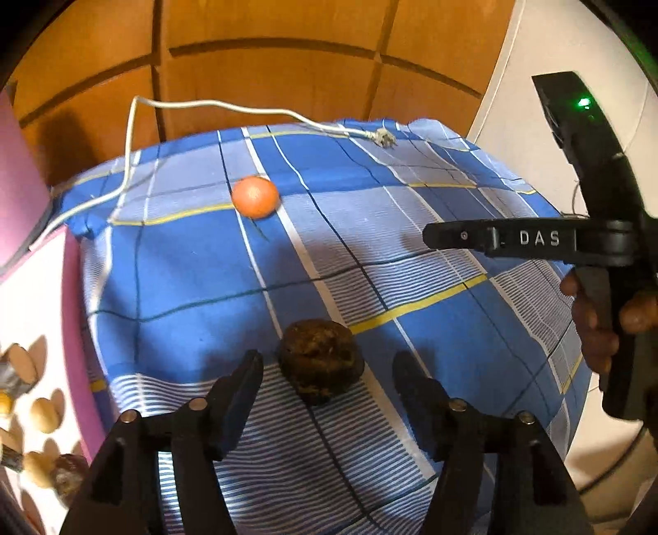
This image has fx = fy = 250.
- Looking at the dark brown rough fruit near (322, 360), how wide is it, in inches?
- 1.7 in.
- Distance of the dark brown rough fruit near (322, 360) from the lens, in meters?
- 0.124 m.
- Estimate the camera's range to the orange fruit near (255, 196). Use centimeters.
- 19.3 cm.
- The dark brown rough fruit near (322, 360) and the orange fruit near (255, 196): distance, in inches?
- 5.6 in.
